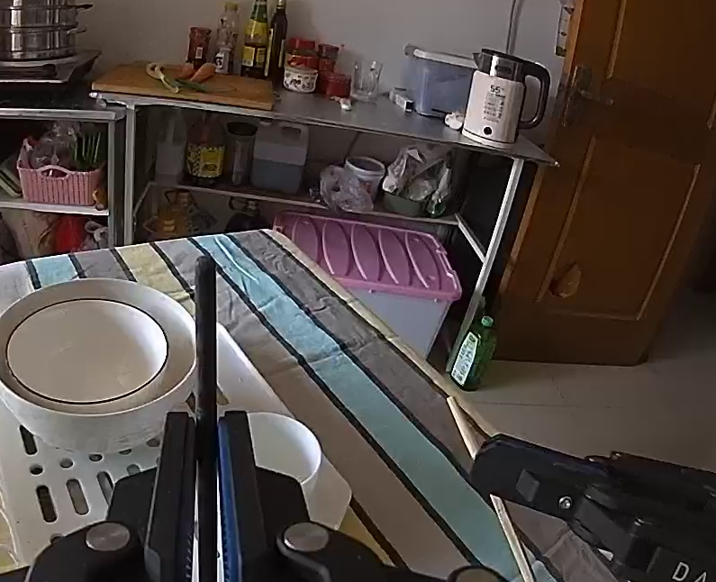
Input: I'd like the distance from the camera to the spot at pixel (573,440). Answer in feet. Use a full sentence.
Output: The depth of the spot at pixel (573,440) is 5.3 ft.
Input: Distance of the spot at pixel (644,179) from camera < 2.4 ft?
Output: nope
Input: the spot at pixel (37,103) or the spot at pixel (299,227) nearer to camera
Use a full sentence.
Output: Between the spot at pixel (37,103) and the spot at pixel (299,227), the one closer to the camera is the spot at pixel (37,103).
